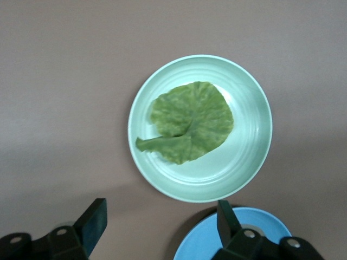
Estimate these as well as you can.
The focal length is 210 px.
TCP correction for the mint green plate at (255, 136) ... right: 5 inches; up: 2 inches
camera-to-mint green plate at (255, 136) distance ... 12 inches
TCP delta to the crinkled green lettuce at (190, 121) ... right: 1 inch; up: 3 inches; forward: 5 inches
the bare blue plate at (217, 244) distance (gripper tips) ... 8 inches
